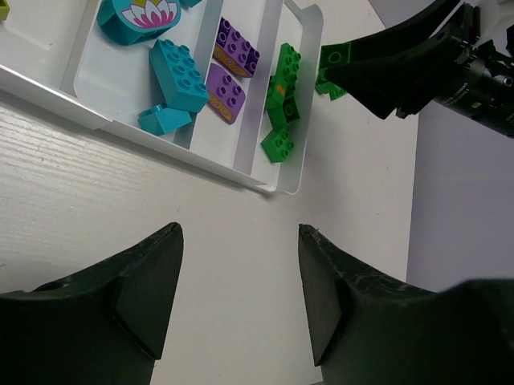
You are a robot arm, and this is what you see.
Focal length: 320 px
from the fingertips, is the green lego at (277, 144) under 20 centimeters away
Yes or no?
No.
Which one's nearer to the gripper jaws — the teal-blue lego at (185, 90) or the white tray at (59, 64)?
The teal-blue lego.
